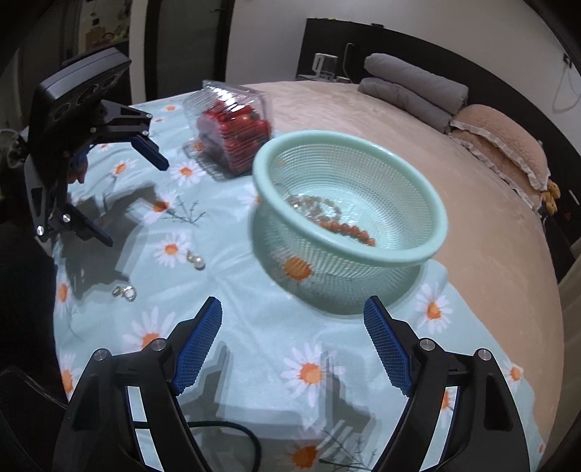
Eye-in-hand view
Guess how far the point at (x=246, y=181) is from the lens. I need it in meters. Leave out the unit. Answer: 0.290
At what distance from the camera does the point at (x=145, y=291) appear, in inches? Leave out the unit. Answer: 6.8
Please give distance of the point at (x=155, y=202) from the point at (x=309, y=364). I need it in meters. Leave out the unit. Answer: 0.250
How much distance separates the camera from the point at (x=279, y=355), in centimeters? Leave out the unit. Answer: 16.2
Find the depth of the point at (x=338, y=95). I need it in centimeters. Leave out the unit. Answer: 83.2
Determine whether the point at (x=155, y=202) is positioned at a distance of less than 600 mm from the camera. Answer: Yes.
